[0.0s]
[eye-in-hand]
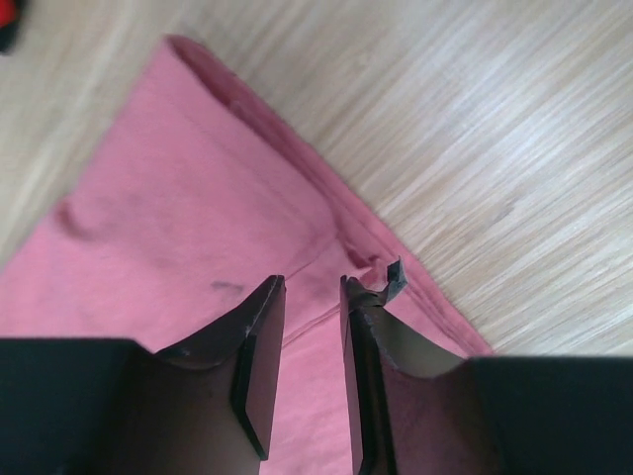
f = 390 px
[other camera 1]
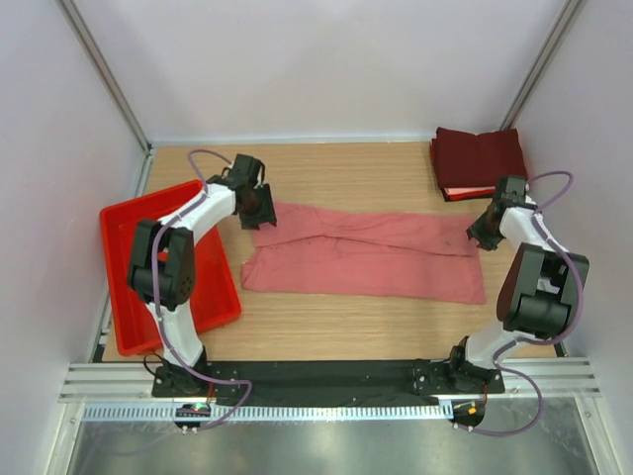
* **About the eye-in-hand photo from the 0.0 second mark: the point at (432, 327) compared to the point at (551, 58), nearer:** The point at (551, 58)
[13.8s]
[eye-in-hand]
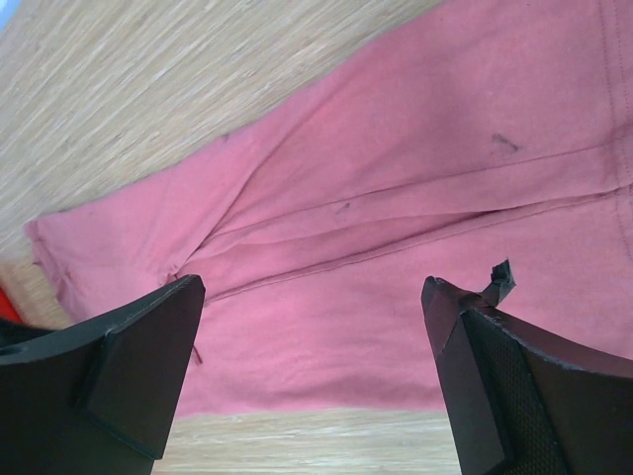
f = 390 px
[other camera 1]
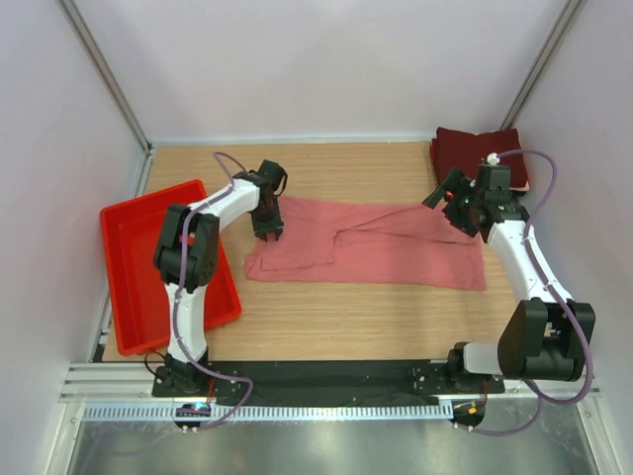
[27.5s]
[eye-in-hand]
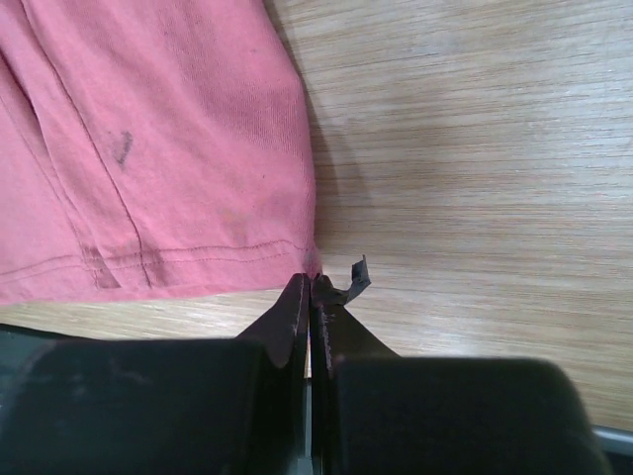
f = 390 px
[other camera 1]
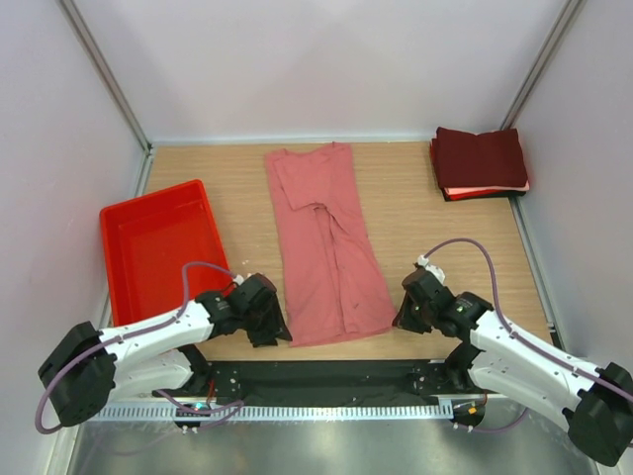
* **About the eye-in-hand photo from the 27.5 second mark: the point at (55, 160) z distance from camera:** 183 millimeters
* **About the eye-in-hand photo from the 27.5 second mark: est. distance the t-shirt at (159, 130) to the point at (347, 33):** 86 millimeters
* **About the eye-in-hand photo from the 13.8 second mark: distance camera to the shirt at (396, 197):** 274 millimeters
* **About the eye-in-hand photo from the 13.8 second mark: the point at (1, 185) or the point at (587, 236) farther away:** The point at (1, 185)
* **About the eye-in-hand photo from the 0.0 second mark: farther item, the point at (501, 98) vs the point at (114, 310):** The point at (114, 310)
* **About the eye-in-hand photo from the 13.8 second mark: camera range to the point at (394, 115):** 263 millimeters
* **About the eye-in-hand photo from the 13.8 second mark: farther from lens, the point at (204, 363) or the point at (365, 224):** The point at (204, 363)
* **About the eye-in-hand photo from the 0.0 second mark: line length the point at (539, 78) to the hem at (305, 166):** 100 millimeters
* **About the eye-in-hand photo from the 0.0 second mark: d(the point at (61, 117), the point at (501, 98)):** 199 millimeters
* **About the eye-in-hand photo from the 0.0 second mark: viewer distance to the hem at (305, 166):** 176 millimeters
